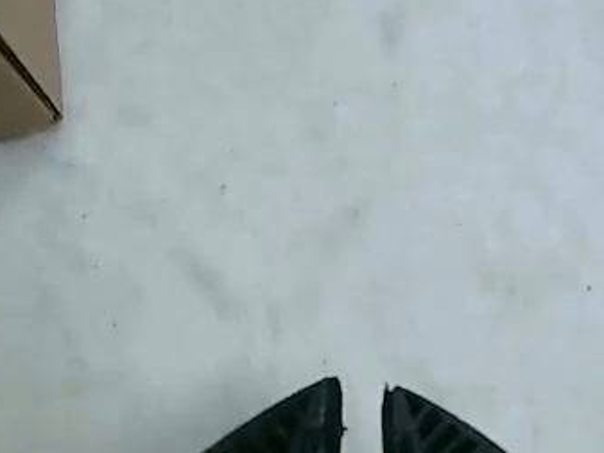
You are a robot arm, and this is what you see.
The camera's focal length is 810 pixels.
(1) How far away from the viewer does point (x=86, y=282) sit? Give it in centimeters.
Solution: The depth of point (x=86, y=282) is 17.9cm.
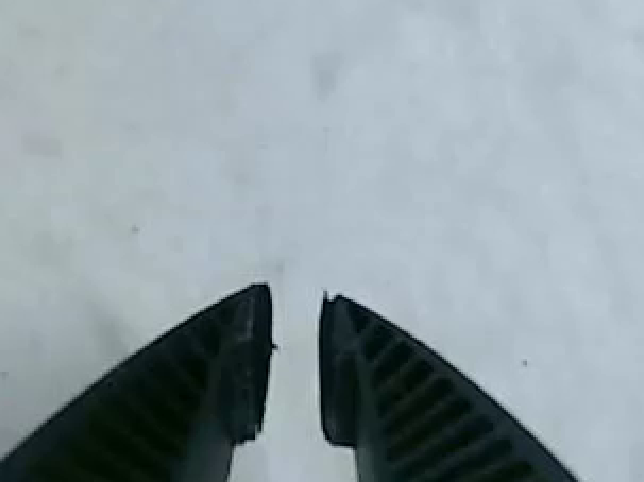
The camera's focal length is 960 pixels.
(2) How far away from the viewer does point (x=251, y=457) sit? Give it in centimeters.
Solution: The depth of point (x=251, y=457) is 17.4cm.
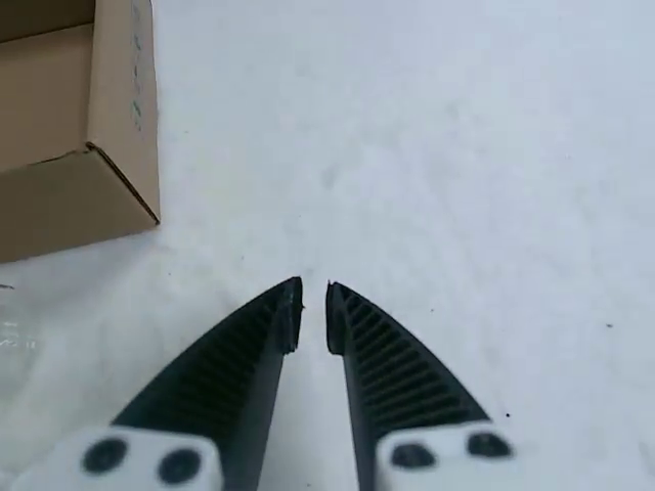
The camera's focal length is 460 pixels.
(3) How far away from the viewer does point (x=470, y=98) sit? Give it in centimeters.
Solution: The depth of point (x=470, y=98) is 22.2cm.
